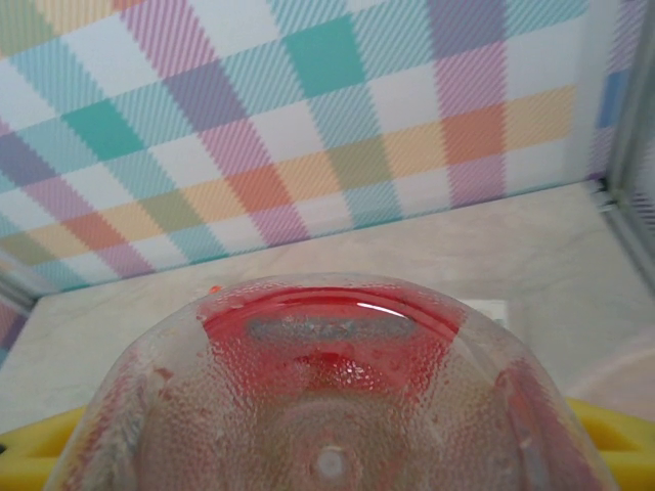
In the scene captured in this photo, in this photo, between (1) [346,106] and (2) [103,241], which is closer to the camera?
(1) [346,106]

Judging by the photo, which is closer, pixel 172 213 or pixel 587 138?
pixel 587 138

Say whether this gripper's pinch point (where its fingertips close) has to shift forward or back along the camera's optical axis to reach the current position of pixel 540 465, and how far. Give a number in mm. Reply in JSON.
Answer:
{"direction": "back", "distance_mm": 35}

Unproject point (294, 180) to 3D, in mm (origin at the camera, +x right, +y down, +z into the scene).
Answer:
(-47, -109, 664)

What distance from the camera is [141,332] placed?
72.8cm

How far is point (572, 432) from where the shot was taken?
64 mm

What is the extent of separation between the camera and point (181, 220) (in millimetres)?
738

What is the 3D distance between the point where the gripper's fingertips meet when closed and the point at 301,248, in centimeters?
64.8

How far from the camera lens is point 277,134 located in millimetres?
598

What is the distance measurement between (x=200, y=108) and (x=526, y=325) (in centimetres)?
53.3

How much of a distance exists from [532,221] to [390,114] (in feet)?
0.907

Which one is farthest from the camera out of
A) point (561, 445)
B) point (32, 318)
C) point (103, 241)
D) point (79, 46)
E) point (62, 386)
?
point (32, 318)

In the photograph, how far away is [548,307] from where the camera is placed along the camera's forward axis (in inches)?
20.69

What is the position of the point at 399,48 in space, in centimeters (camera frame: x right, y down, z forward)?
(9.7, -24.9, 50.2)

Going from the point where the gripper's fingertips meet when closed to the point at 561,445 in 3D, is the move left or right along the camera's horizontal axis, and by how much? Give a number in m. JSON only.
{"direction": "right", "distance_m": 0.035}

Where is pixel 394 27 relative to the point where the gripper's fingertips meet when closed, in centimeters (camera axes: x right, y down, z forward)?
(8.5, -30.0, 38.9)

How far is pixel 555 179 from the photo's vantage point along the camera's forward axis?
0.655 m

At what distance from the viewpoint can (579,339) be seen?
48.8cm

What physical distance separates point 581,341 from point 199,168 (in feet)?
1.944

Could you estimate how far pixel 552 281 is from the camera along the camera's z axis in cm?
54.5

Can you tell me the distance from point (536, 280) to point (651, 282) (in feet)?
0.435

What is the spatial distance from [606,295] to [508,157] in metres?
0.243

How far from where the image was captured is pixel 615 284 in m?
0.515

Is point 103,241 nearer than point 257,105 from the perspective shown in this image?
No

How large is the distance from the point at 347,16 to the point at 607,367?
51.0 cm

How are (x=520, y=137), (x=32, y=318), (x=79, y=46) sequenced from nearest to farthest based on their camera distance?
(x=79, y=46) < (x=520, y=137) < (x=32, y=318)

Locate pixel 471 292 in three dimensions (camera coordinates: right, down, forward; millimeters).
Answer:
(213, 65, 575)
